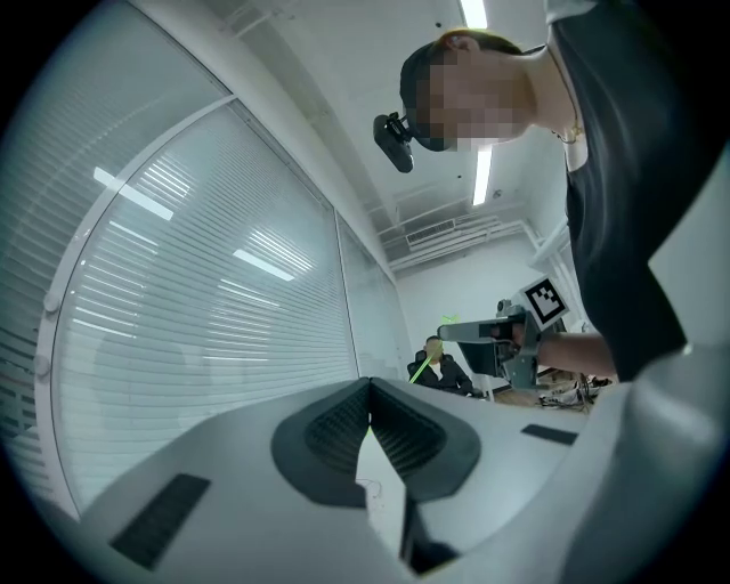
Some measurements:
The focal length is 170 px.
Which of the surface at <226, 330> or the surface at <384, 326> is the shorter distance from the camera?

The surface at <226, 330> is closest.

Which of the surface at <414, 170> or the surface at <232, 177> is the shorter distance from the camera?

The surface at <232, 177> is closest.

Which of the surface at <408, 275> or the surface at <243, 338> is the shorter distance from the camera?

The surface at <243, 338> is closest.

